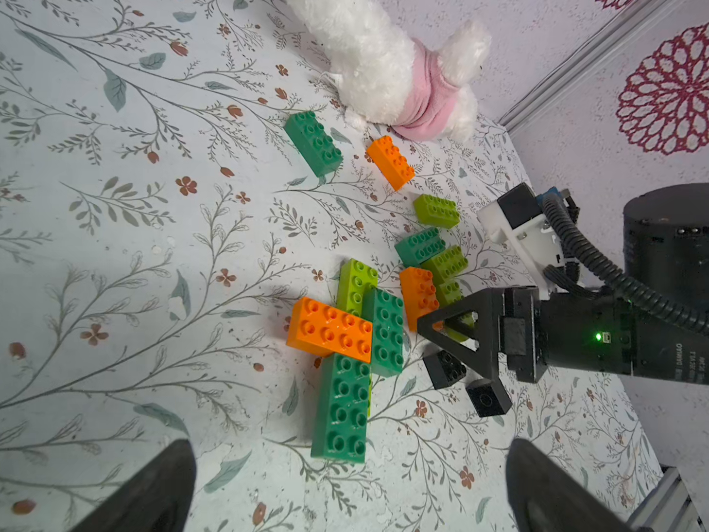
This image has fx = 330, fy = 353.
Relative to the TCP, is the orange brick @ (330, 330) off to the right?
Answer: No.
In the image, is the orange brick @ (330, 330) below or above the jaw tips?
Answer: Above.
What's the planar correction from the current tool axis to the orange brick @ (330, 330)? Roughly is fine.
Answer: 2cm to the left and 6cm down.
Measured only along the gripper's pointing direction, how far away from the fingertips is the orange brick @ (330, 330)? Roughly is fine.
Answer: Roughly 13cm.
